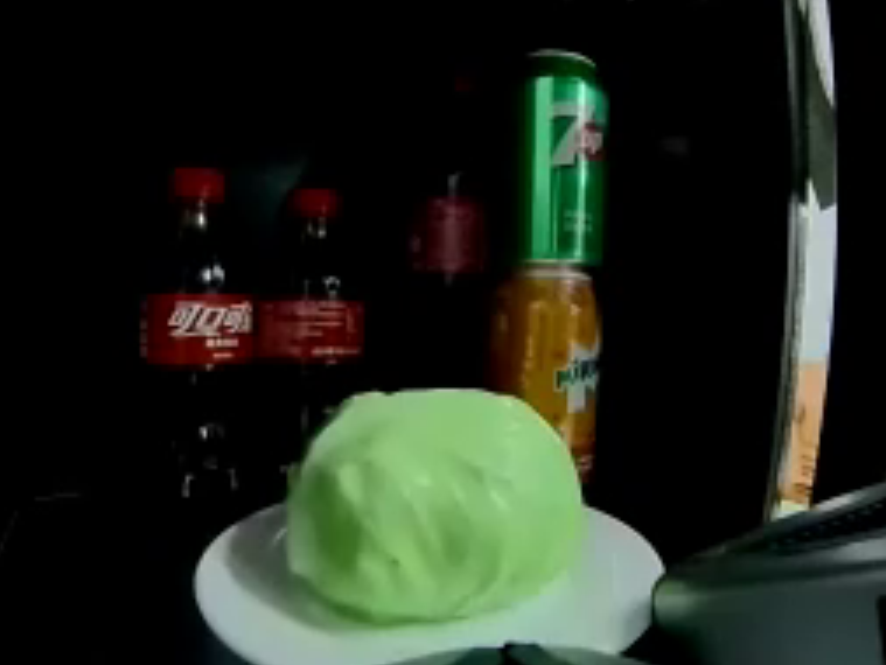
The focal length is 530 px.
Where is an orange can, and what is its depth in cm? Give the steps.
Position in the image: (548, 313)
Opposite edges: (493, 366), (598, 372)
Size in the image = sqrt((598 - 493)^2 + (372 - 366)^2) = 105 px
Real size ≈ 5.2 cm
Distance = focal length * real size / size in the image = 530 * 5.2 / 105 = 26.2 cm
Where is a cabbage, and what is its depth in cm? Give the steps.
Position in the image: (432, 505)
Opposite edges: (435, 390), (435, 617)
Size in the image = 617 - 390 = 227 px
Real size ≈ 6.4 cm
Distance = focal length * real size / size in the image = 530 * 6.4 / 227 = 14.9 cm
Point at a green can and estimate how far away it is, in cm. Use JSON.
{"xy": [565, 106], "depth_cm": 23.7}
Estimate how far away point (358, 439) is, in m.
0.145
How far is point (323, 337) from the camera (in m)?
0.260
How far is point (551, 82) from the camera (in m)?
0.236
